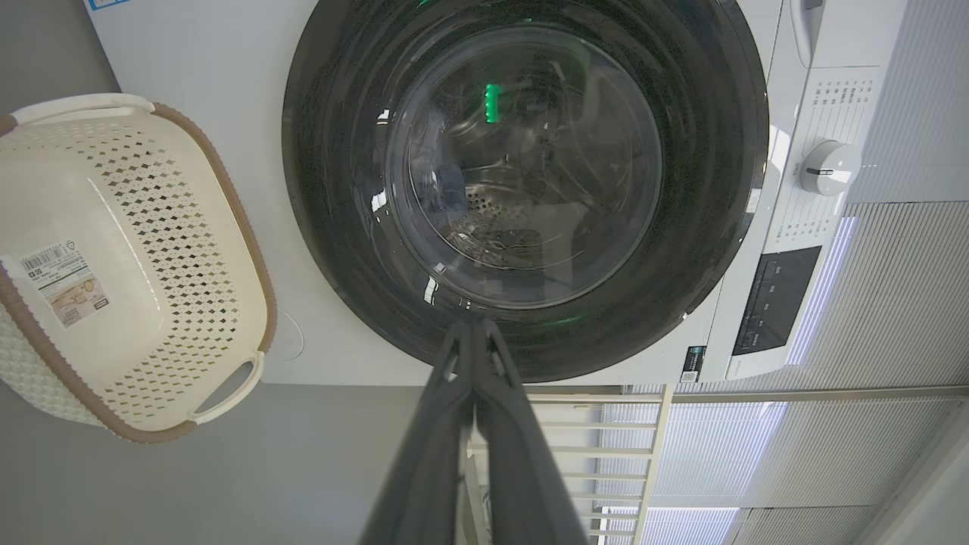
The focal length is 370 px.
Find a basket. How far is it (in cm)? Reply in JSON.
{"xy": [139, 305], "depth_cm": 42.4}
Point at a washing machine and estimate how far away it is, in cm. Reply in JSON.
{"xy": [556, 167], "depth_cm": 41.0}
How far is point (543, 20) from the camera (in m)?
0.329
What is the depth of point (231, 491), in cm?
55.5
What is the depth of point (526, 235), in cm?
44.3
